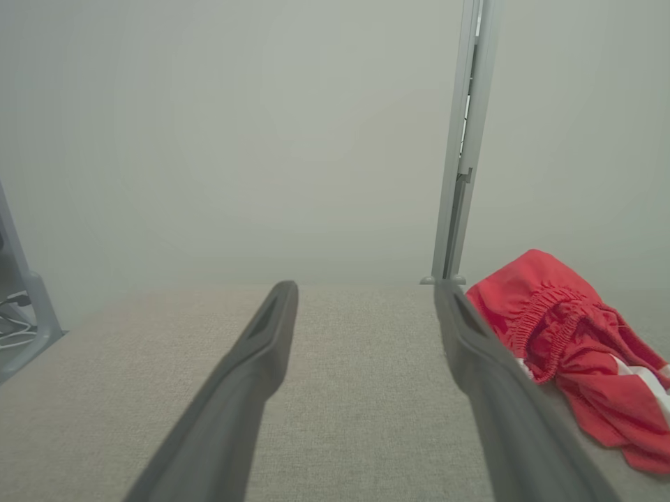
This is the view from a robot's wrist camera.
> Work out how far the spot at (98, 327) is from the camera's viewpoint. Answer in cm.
41.6 centimeters.
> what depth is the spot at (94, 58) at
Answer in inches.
27.1 inches.
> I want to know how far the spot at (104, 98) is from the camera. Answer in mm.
715 millimeters.
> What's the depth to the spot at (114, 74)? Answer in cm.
69.8 centimeters.
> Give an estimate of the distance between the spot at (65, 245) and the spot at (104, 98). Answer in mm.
352 millimeters.
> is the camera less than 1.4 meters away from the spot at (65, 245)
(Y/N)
Y.
